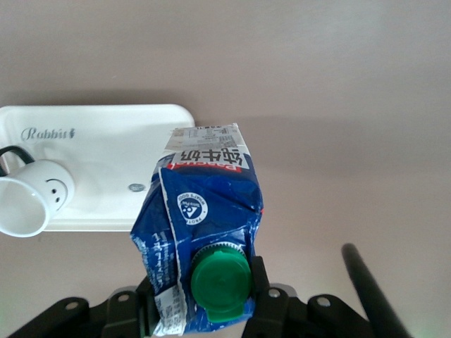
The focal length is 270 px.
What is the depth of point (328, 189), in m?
0.464
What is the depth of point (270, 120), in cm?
42.0
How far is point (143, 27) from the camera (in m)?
0.371
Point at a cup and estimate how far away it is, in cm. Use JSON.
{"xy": [38, 189], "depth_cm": 37.4}
